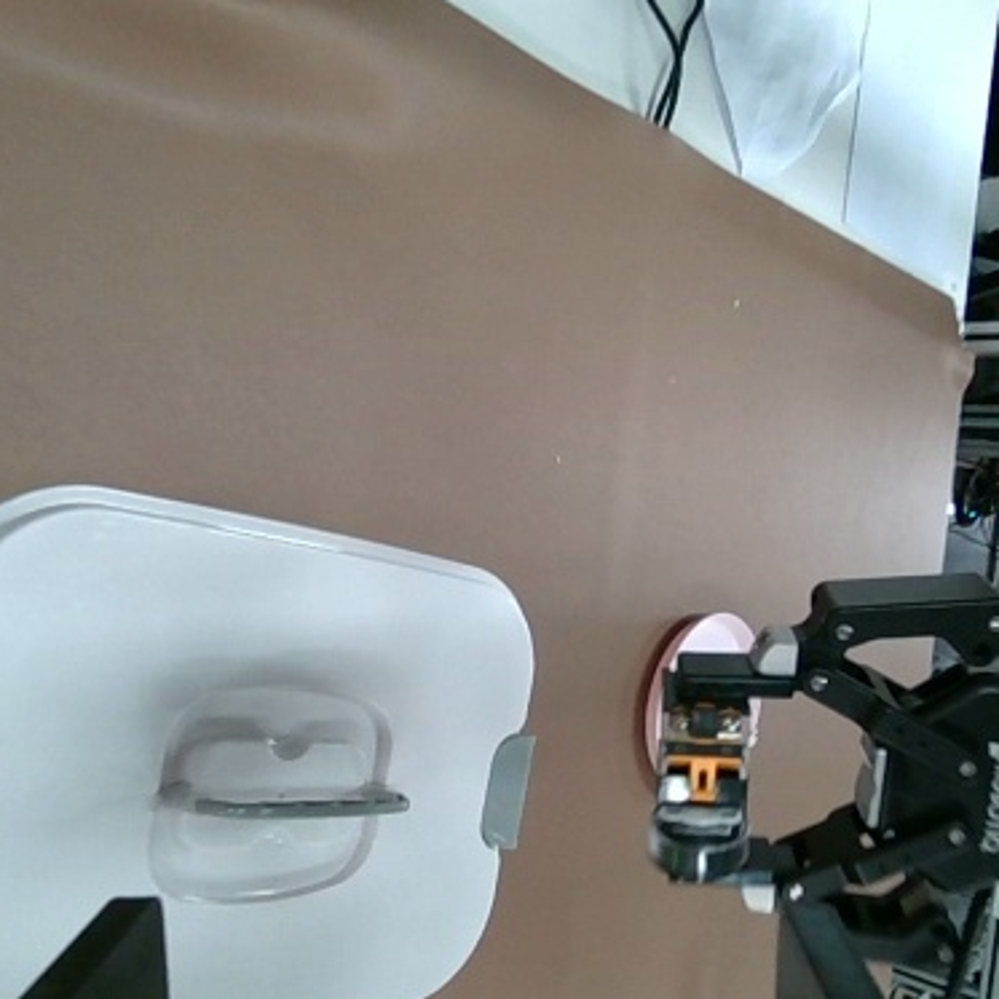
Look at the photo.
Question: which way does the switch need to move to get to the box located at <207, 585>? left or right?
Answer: left

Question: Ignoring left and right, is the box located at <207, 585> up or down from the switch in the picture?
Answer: up

